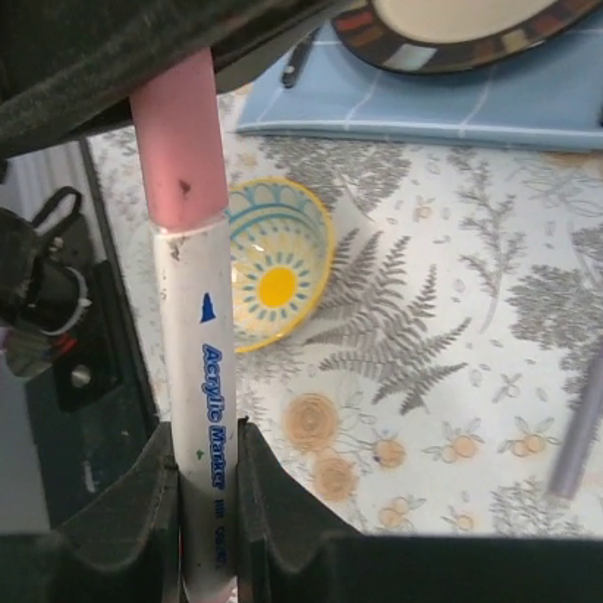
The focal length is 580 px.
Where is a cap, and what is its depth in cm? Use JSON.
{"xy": [181, 140], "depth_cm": 8.2}
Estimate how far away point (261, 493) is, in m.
0.094
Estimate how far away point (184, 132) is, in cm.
8.1
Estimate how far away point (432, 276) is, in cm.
37.0
